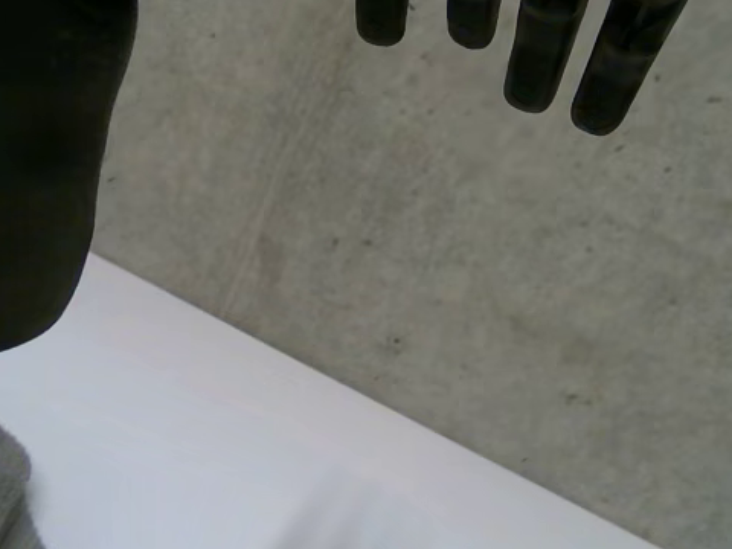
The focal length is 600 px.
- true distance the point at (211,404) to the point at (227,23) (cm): 43.8
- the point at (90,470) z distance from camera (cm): 43.8
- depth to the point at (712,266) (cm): 60.9
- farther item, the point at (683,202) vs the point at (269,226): point at (269,226)
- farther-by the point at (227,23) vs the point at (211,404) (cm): 12.4
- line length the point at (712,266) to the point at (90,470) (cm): 59.8
